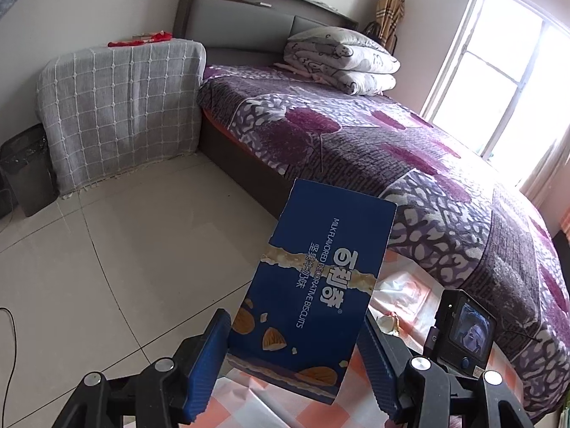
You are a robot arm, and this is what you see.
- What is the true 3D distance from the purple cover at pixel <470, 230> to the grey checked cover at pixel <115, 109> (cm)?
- 117.6cm.
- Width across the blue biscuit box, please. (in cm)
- 5.1cm.
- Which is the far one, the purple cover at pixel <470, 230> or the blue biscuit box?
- The purple cover.
